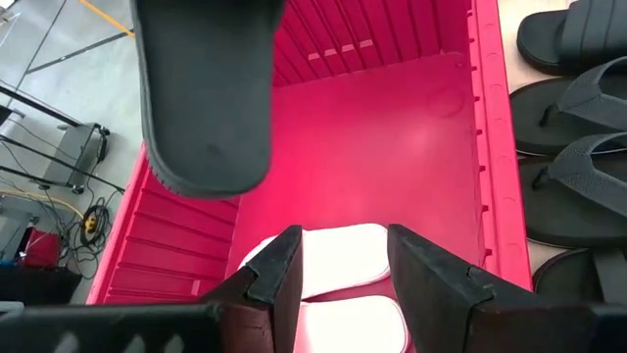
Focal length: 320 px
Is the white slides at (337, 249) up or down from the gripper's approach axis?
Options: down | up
down
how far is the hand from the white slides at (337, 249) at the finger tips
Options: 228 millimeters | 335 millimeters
335 millimeters
